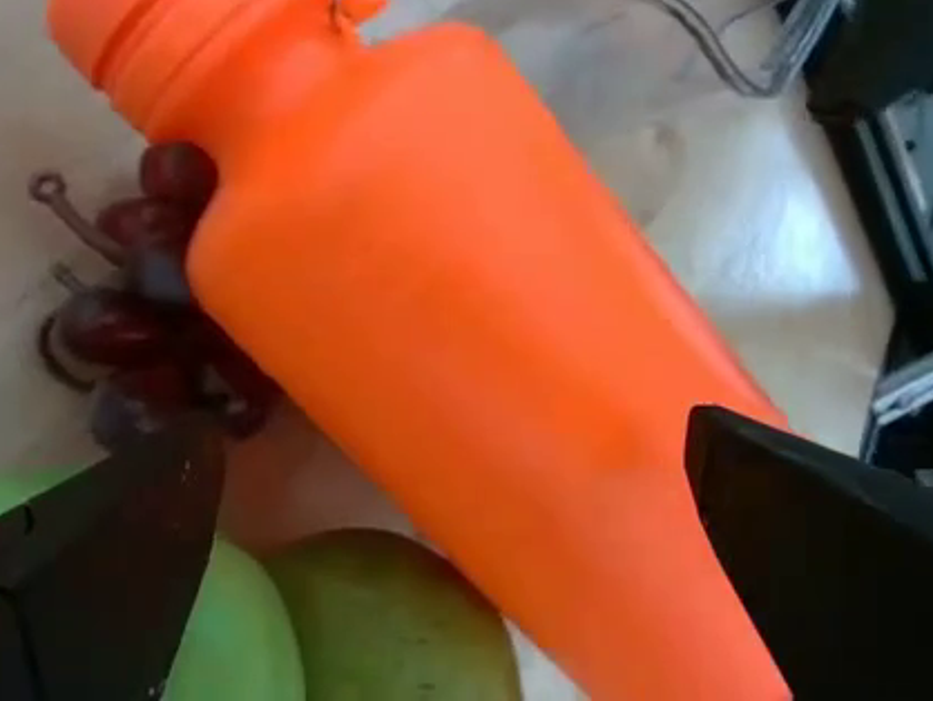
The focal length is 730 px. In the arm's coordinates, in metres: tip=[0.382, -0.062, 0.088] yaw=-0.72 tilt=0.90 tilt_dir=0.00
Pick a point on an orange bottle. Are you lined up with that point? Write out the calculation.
Orange bottle: pixel (429, 273)
Going straight down, the gripper lands at: (343, 434)
Error right in the picture: about 0.000 m
Error up in the picture: about 0.025 m
Picture right, in the arm's axes = (cos(yaw), sin(yaw)) = (cos(-0.72), sin(-0.72)) = (0.752, -0.659)
Picture up, in the arm's axes = (-sin(yaw), cos(yaw)) = (0.659, 0.752)
Move = error right * picture right + error up * picture up = 0.000 * (0.752, -0.659) + 0.025 * (0.659, 0.752) = (0.016, 0.019) m
Target = tip + move = (0.382, -0.062) + (0.016, 0.019) = (0.398, -0.043) m
Distance to move = sqrt(0.016^2 + 0.019^2) = 0.025 m
Lined up (within 0.02 m)? 0.025 >= 0.02, so no
